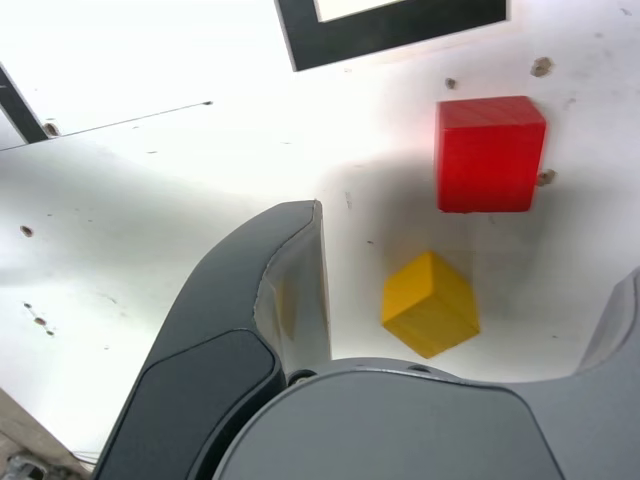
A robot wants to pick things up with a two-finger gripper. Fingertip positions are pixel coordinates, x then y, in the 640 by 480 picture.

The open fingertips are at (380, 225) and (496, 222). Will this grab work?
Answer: No

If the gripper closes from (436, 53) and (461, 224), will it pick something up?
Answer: Yes

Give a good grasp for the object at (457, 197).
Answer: [[411, 147], [548, 142]]

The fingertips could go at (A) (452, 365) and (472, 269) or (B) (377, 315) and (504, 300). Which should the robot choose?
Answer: B

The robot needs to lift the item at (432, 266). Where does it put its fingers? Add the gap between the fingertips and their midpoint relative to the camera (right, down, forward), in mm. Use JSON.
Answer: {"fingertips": [[370, 318], [483, 251]], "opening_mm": 88, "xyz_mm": [65, 30, 243]}

